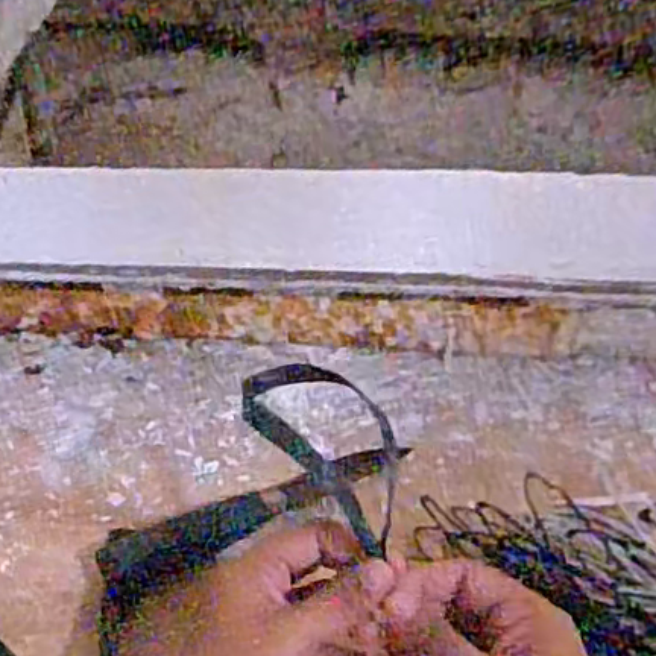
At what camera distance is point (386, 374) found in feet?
2.000

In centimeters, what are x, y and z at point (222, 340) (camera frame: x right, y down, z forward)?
(-7.3, 1.0, 60.8)

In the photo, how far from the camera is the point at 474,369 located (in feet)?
2.032

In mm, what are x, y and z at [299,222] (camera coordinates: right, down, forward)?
(-24, -70, 656)

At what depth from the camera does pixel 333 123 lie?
7.716ft

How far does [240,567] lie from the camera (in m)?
0.473

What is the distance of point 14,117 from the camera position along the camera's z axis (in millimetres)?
1699

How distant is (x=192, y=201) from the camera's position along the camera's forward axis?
25.33 inches

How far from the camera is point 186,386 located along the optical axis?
0.582 metres

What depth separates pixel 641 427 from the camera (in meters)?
0.598

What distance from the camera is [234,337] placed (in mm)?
606

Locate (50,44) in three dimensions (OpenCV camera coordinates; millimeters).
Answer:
(-482, -479, 1584)
